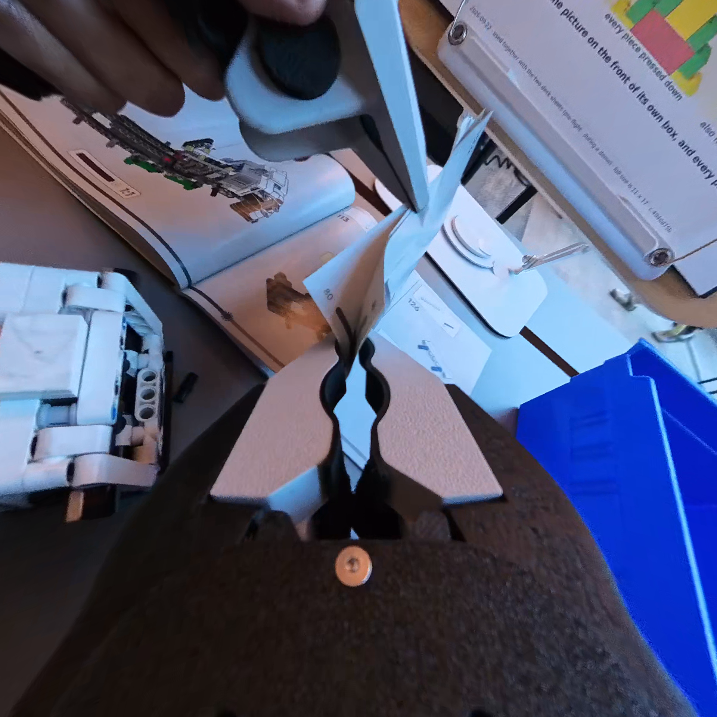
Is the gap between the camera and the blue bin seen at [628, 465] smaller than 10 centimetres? No
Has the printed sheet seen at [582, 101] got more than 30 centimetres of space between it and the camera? No
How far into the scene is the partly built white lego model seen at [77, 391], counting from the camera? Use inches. About 3.4 inches
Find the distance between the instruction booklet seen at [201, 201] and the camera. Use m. About 0.188 metres
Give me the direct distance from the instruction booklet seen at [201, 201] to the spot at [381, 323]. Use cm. About 14.4 centimetres
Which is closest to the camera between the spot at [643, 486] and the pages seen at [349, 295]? The pages seen at [349, 295]
